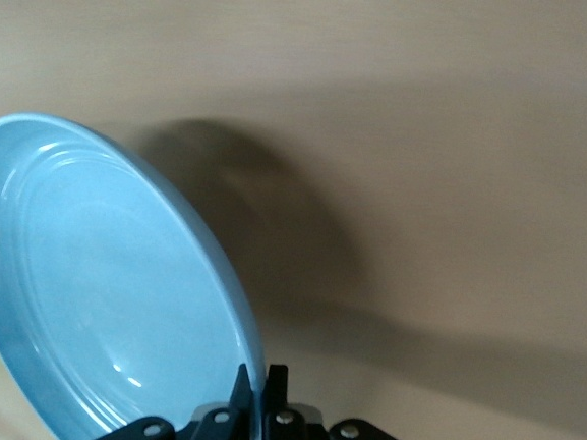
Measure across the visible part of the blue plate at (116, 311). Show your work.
Physical size ≈ 15.8 cm
Opposite edges: (17, 114), (171, 421)
Size in pixels = √((171 - 17)² + (421 - 114)²) = 343 px
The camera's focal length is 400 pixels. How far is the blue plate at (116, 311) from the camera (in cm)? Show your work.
Depth = focal length · physical size / size in pixels = 400 · 15.8 / 343 = 18.4 cm
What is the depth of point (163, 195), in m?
0.126
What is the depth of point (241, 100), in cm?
16.1
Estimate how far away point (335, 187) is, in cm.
15.6
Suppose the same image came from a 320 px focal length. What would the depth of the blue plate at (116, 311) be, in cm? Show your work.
Depth = focal length · physical size / size in pixels = 320 · 15.8 / 343 = 14.7 cm
